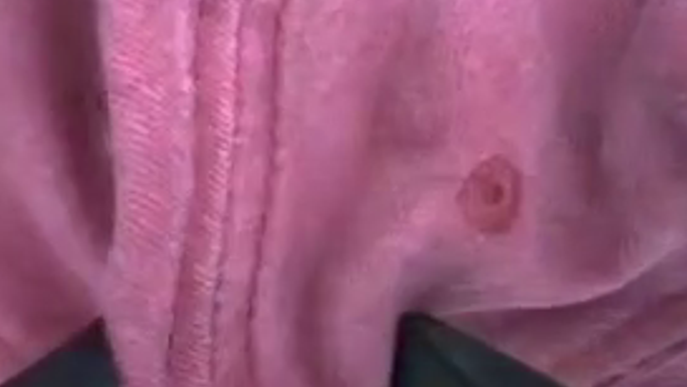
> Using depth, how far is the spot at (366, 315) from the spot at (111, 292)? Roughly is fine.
3 centimeters
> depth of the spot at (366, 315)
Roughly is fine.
10 centimeters
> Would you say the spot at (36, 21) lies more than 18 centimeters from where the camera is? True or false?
False
